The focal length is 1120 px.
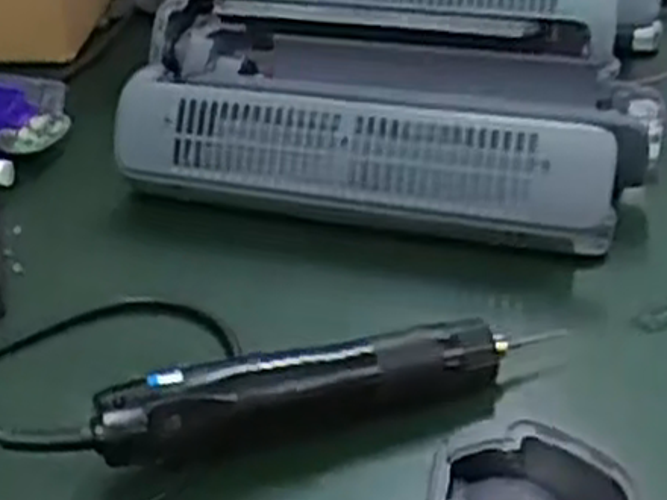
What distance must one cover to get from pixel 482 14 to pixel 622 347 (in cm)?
31.6

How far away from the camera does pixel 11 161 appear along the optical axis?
2.409 ft

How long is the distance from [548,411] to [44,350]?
266 mm

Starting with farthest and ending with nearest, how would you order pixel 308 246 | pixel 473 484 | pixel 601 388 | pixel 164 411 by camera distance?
pixel 308 246
pixel 601 388
pixel 164 411
pixel 473 484

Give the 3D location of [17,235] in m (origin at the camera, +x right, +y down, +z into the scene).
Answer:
(-0.201, -0.009, 0.694)

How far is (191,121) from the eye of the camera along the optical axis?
2.288 feet

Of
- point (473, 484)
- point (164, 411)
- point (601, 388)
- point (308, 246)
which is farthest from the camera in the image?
point (308, 246)

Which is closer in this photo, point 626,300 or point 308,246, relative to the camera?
point 626,300

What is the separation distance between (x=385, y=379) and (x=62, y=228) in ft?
0.92

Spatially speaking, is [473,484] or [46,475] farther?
[46,475]

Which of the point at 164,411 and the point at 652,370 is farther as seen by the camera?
the point at 652,370

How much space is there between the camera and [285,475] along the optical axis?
522 mm

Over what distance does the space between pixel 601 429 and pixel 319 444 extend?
0.454ft

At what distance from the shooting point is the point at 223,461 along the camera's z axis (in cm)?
51.0

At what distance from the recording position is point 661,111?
0.77 m

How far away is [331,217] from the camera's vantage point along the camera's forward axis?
2.263 ft

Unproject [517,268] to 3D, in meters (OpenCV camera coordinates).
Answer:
(0.105, 0.011, 0.654)

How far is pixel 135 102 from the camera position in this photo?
27.81 inches

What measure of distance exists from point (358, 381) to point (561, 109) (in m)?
0.24

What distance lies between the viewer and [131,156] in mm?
706

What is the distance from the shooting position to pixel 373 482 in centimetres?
51.2

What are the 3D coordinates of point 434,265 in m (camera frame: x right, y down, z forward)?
(0.058, 0.009, 0.663)

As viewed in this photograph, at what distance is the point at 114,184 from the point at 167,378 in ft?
0.91
